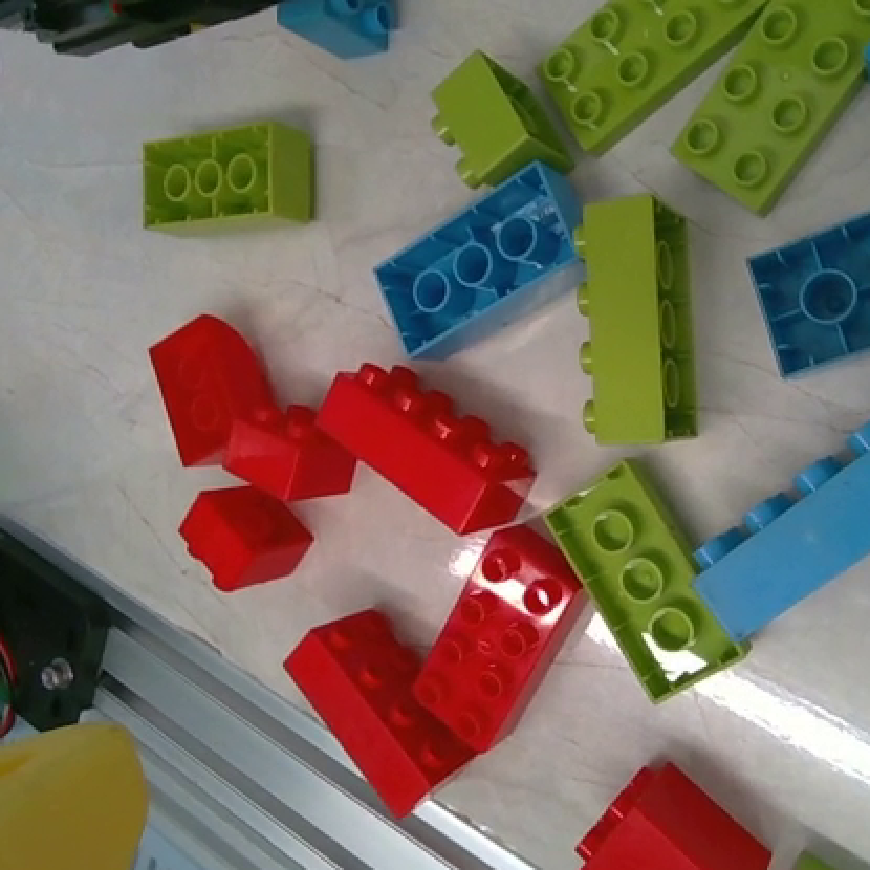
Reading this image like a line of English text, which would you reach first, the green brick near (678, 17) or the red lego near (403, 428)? the red lego
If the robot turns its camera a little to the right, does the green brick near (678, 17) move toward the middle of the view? yes
